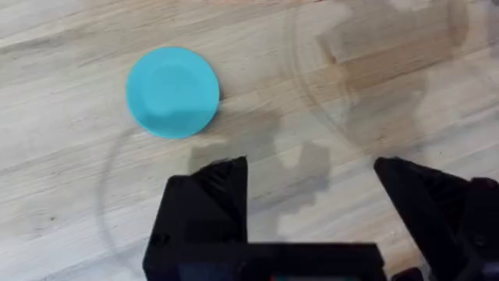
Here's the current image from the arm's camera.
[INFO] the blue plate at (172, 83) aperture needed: 11 cm
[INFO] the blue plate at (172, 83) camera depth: 36 cm
